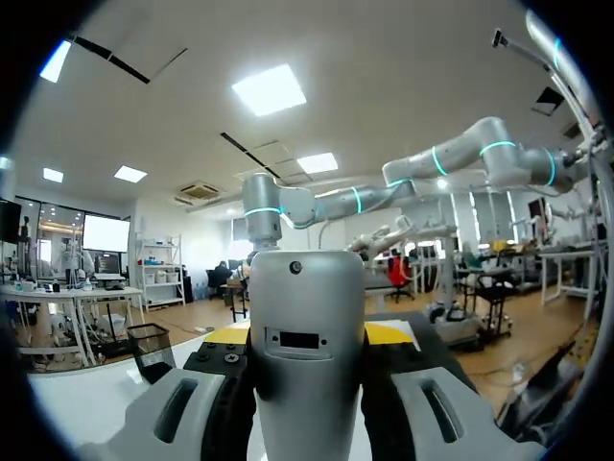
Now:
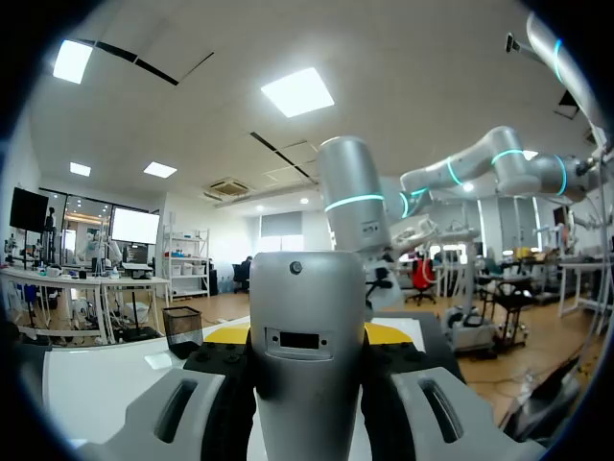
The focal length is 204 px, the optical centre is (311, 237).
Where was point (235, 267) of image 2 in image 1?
[209, 273]
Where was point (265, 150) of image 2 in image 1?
[235, 151]
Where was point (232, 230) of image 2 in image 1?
[204, 234]
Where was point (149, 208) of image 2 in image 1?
[120, 215]
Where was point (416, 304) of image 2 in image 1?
[395, 302]
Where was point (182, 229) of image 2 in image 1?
[154, 235]
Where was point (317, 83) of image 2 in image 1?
[289, 80]
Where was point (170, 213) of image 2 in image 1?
[141, 219]
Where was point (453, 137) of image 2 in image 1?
[426, 135]
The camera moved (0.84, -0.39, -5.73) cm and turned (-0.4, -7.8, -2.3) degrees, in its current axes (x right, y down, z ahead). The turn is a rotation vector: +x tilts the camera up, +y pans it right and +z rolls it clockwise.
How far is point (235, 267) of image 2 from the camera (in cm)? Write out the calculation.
In image 1: (209, 273)
Lens distortion: too large to triangulate
Depth by eye ≈ 556.9 cm
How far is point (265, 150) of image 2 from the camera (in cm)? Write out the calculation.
In image 1: (235, 151)
Lens distortion: too large to triangulate
Depth by eye ≈ 289.2 cm
